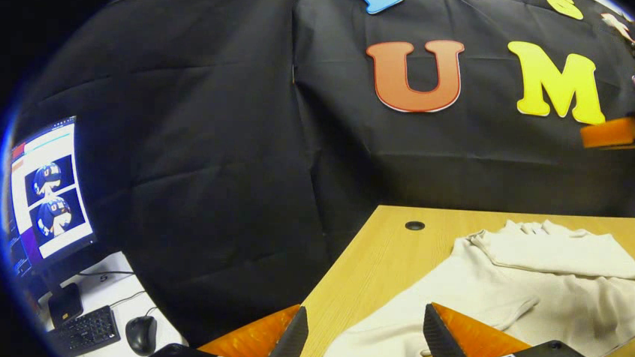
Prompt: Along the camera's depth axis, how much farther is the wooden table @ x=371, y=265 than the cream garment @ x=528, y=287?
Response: Roughly 0.204 meters

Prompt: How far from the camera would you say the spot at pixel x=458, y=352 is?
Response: Roughly 0.060 meters

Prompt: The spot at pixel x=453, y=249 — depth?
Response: Roughly 0.390 meters

